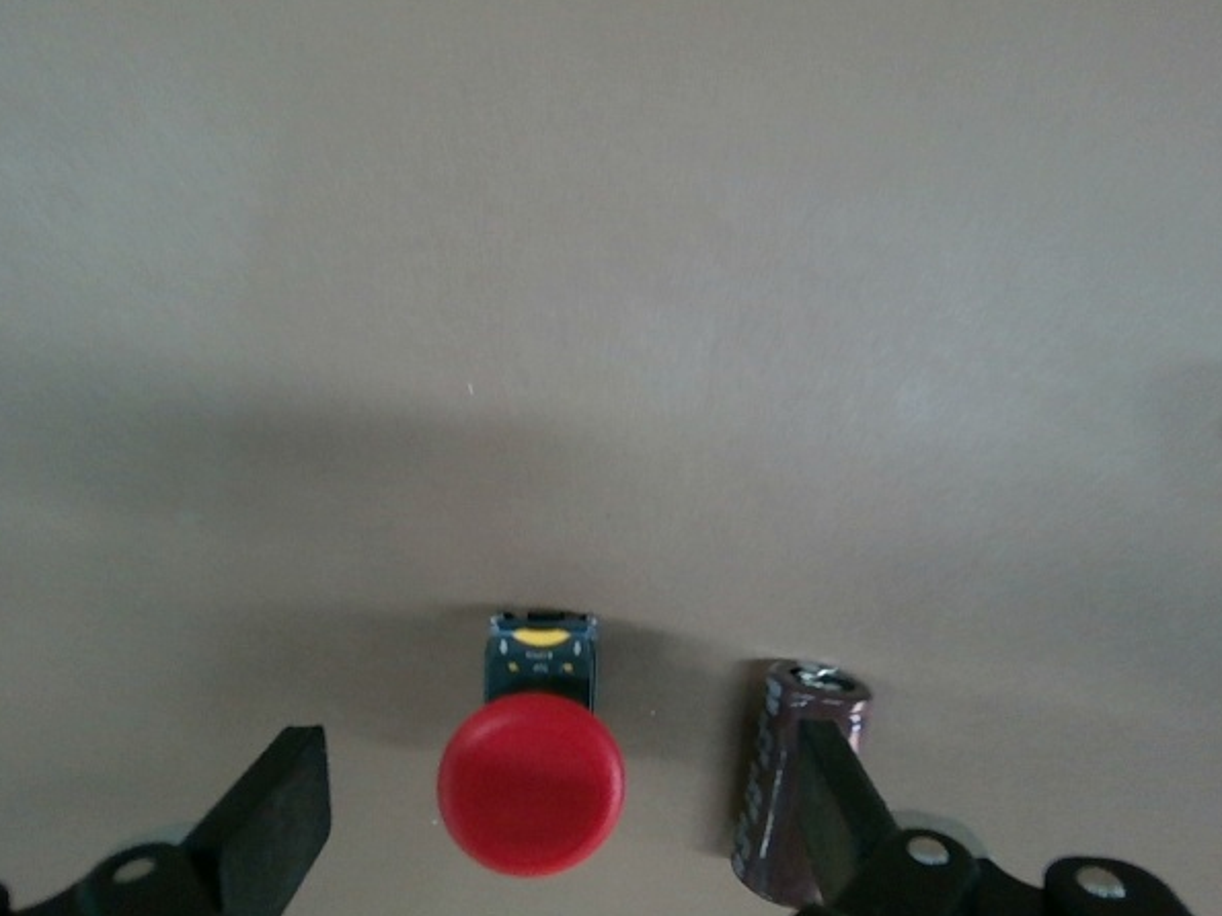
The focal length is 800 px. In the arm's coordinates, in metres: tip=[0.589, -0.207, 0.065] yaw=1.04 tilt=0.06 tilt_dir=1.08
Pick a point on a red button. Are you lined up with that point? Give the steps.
Red button: pixel (530, 779)
Where the gripper would land: (566, 741)
Error right in the image ≈ -0.008 m
Error up in the image ≈ -0.006 m
Image right, in the arm's axes = (cos(yaw), sin(yaw)) = (cos(1.04), sin(1.04)) = (0.506, 0.862)
Image up, in the arm's axes = (-sin(yaw), cos(yaw)) = (-0.862, 0.506)
Move = error right · image right + error up · image up = -0.008 · (0.506, 0.862) + (-0.006) · (-0.862, 0.506) = (0.001, -0.010) m
Goal = tip + move = (0.589, -0.207) + (0.001, -0.010) = (0.590, -0.217) m
Length of the move = √(0.001² + (-0.010)²) = 0.010 m
Lined up (within 0.02 m)? 0.010 < 0.02, so yes
